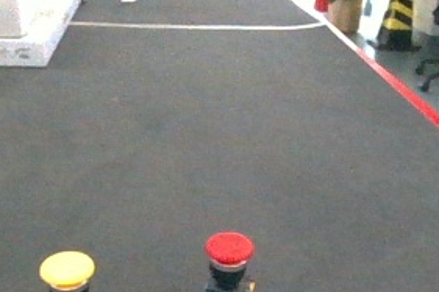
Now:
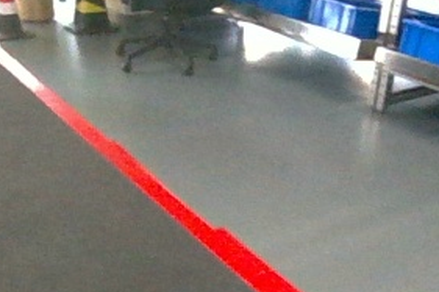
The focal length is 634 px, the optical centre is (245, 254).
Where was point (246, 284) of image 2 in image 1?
out of view
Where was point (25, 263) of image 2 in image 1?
[429, 249]
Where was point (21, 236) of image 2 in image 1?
[420, 224]
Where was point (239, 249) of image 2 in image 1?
out of view
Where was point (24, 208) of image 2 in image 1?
[418, 200]
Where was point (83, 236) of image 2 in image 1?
out of view
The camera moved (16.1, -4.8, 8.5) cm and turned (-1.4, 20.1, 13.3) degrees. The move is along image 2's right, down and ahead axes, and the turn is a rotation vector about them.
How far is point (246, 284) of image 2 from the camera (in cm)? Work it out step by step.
In image 1: out of view, so can't triangulate
Depth ≈ 60.2 cm
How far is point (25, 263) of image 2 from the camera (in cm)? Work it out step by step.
In image 1: (429, 249)
Lens distortion: small
Corrected for the turn = (429, 249) rotated by (1.4, -20.1, -13.3) degrees = (196, 219)
Disparity in x = 196 − 25 = 171 px
Pixels from centre = 196 − 245 = -49 px
Depth = (focal length × move right − pixels from centre × move ahead) ÷ disparity = (634 × 16.1 − (-49) × 8.5) ÷ 171 = (10207.4 − (-416.5)) ÷ 171 = 10623.9 ÷ 171 = 62.1 cm
